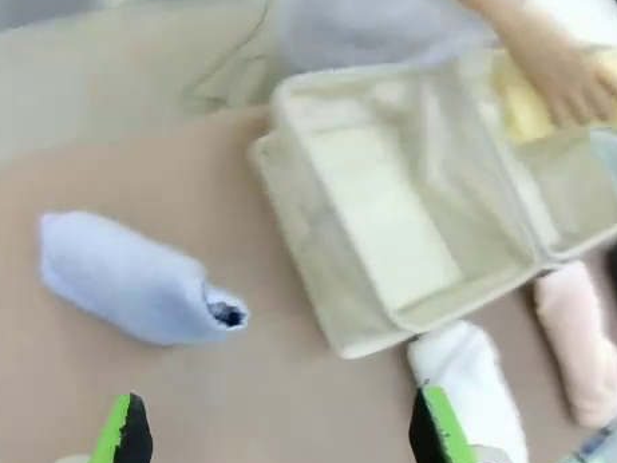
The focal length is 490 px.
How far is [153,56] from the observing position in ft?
5.286

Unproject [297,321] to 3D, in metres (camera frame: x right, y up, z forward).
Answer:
(-0.011, -0.098, 0.522)

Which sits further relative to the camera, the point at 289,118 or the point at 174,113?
the point at 174,113

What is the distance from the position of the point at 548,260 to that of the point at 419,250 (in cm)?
16.2

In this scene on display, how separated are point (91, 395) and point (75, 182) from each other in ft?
0.758

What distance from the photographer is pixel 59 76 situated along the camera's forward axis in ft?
4.796

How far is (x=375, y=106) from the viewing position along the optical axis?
610 mm

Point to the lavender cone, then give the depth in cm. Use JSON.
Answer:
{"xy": [134, 280], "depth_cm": 35.5}

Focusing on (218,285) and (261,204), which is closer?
(218,285)

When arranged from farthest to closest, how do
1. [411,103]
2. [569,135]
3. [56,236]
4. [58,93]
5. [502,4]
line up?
[58,93]
[569,135]
[411,103]
[502,4]
[56,236]

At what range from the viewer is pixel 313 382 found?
19.91 inches

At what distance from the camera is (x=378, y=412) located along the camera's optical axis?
518 millimetres

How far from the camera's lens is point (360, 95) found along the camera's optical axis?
59.4 cm

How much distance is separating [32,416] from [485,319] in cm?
55.2

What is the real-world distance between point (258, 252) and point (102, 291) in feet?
0.622

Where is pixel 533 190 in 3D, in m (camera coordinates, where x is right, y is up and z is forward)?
(0.357, 0.069, 0.712)

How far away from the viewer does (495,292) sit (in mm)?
459

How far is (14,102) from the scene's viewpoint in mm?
1376
